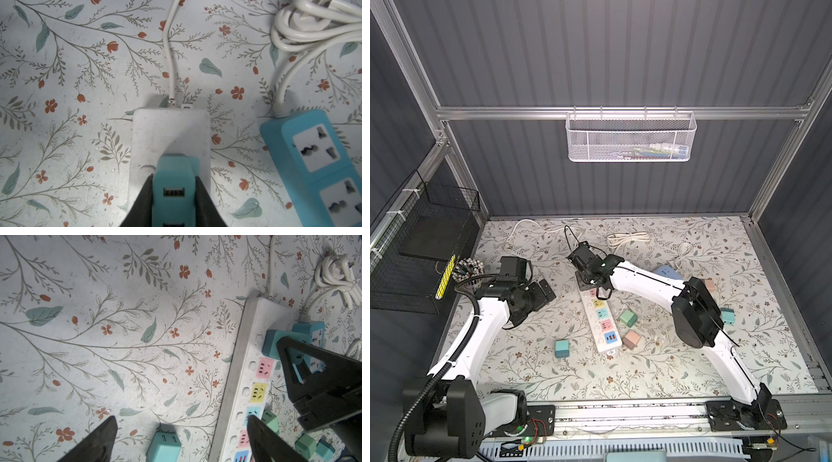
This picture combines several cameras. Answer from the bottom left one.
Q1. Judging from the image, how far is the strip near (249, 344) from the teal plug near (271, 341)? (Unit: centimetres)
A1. 3.4cm.

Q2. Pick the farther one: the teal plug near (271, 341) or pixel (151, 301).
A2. The teal plug near (271, 341).

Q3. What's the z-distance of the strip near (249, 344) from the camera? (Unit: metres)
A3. 0.205m.

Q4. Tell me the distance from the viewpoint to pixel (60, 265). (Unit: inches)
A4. 5.4in.

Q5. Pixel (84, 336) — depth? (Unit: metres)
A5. 0.156m.

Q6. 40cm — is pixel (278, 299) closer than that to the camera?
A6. Yes.

